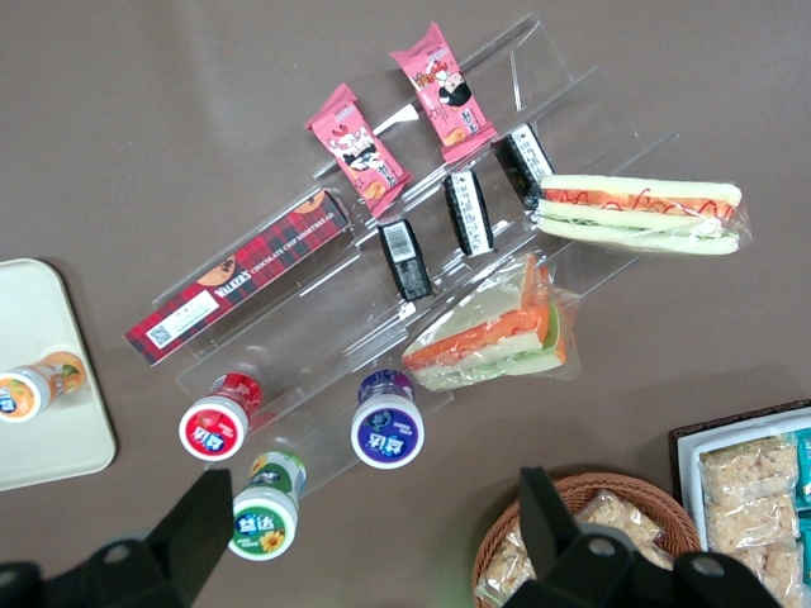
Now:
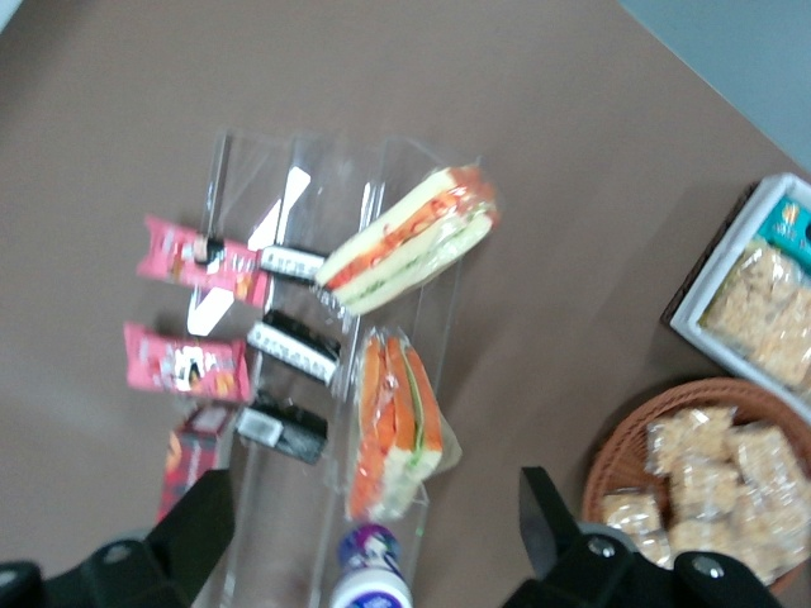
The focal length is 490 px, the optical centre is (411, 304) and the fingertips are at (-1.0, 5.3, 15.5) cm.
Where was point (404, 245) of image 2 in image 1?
[647, 213]
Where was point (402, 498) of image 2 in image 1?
[468, 376]
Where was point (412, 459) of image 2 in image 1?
[534, 352]
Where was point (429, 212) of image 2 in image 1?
[698, 206]
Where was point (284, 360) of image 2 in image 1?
[459, 212]
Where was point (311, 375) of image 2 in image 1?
[463, 240]
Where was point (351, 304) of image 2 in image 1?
[548, 219]
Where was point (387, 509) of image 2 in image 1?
[444, 375]
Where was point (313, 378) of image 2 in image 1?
[463, 243]
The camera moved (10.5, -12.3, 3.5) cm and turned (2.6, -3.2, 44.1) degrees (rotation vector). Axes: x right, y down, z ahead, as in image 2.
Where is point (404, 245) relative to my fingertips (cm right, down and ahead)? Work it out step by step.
Match in image 1: (647, 213)
Lens distortion: small
Without the rotation = (647, 213) rotated by (-2.6, 3.2, -44.1) degrees = (551, 83)
Shift in y = 83 - 245 = -162 px
Pixels from centre = 83 - 304 = -221 px
Depth = (focal length * move down - pixels from centre * move ahead) / shift = (490 * (-12.3) - (-221) * 3.5) / (-162) = (-6027 - (-773.5)) / (-162) = -5253.5 / (-162) = 32.4 cm
Right of the camera = (x - centre x) * depth / focal length = (404 - 411) * 32.4 / 490 = -0.5 cm
Down from the camera = (y - centre y) * depth / focal length = (245 - 304) * 32.4 / 490 = -3.9 cm
From the fingertips = (right, down, depth) - fingertips = (-0.5, -3.9, 32.4) - (-1.0, 5.3, 15.5) = (0.5, -9.2, 16.9) cm
If I closed now, would that point be between the fingertips? no
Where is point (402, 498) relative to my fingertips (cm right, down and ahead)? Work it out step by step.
Match in image 1: (468, 376)
Lens distortion: small
Without the rotation = (468, 376) rotated by (-2.6, 3.2, -44.1) degrees = (537, 326)
Shift in y = 326 - 498 = -172 px
Pixels from centre = 326 - 304 = 22 px
Depth = (focal length * move down - pixels from centre * move ahead) / shift = (490 * (-12.3) - 22 * 3.5) / (-172) = (-6027 - 77) / (-172) = -6104 / (-172) = 35.5 cm
Right of the camera = (x - centre x) * depth / focal length = (402 - 411) * 35.5 / 490 = -0.7 cm
Down from the camera = (y - centre y) * depth / focal length = (498 - 304) * 35.5 / 490 = 14.1 cm
From the fingertips = (right, down, depth) - fingertips = (-0.7, 14.1, 35.5) - (-1.0, 5.3, 15.5) = (0.3, 8.8, 20.0) cm
If I closed now, would that point be between the fingertips? no
